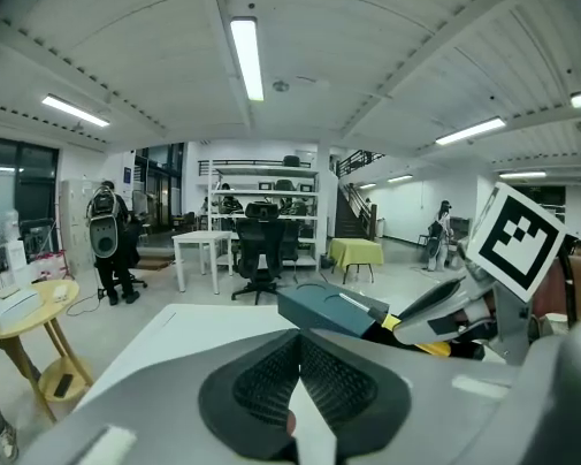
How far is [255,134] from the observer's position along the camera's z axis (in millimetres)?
3439

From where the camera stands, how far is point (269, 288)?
7.232 ft

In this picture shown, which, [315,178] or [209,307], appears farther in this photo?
[315,178]

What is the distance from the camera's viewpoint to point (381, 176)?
17.484 ft

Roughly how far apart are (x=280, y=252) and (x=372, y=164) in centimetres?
530.8

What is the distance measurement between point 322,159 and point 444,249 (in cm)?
355.3

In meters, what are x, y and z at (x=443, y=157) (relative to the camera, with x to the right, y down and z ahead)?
(4.053, -2.126, 3.542)

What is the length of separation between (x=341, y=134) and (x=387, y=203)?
3.94m

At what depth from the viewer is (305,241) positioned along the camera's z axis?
3240 mm

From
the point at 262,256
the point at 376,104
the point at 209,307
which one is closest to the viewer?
the point at 209,307

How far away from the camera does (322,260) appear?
3473 millimetres

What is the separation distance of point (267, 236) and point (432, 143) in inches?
170.38

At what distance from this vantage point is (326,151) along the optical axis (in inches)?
141.80

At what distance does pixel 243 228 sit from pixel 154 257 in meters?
2.90

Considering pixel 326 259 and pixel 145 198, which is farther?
pixel 145 198

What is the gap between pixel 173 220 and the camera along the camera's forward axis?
577.9 cm

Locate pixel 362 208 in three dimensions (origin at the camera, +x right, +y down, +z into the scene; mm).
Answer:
(2509, -851, 5742)

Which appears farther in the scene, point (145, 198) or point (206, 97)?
point (145, 198)

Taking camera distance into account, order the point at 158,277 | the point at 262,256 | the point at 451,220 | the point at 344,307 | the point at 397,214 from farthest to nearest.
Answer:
the point at 397,214, the point at 451,220, the point at 158,277, the point at 262,256, the point at 344,307

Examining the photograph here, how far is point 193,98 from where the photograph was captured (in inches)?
89.89

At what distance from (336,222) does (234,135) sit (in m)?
4.15

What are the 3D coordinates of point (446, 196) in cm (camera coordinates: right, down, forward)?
(442.6, -112.9, 386.9)

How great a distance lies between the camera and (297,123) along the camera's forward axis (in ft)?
10.85
